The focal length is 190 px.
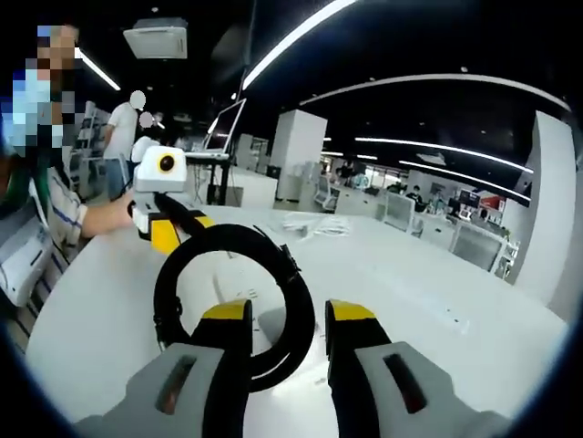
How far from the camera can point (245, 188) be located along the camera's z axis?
6.880 feet

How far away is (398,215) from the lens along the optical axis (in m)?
2.107

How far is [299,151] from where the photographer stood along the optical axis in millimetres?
4788

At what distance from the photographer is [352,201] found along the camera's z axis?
2.985 metres

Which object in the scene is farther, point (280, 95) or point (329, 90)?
point (280, 95)

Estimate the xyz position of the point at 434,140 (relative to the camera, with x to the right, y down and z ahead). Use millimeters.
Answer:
(3505, -1817, 3439)

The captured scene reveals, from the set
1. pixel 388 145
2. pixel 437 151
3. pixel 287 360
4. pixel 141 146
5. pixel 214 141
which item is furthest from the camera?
pixel 388 145

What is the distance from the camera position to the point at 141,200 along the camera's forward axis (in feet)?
0.638

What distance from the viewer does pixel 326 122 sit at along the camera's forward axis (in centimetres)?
486.0

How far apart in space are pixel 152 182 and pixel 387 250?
60.4cm

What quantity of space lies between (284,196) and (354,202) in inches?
90.08

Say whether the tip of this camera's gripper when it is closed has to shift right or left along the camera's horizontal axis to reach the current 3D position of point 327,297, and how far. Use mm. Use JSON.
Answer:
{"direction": "right", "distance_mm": 45}

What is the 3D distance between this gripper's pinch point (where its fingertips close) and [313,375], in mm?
98

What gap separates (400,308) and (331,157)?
570.9cm

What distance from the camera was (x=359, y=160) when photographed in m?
5.124

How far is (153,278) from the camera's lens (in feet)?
0.703

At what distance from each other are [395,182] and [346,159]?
1.580 meters

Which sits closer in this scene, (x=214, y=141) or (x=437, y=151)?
(x=214, y=141)

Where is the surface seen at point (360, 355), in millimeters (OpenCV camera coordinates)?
(26, 52, 55)

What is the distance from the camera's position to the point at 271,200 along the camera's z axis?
230.6 cm

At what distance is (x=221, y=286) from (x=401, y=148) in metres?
5.777

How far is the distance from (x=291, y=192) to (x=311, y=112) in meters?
2.331

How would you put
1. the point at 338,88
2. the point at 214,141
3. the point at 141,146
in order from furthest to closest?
1. the point at 338,88
2. the point at 214,141
3. the point at 141,146

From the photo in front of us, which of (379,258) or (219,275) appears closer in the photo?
(219,275)

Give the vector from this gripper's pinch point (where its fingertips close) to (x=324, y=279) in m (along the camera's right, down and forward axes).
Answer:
(0.049, 0.057, 0.196)

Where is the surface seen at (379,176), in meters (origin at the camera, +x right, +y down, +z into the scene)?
(2.507, -1.109, 4.958)

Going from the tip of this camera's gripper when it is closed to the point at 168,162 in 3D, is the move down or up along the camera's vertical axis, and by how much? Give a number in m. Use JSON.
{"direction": "up", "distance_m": 0.128}
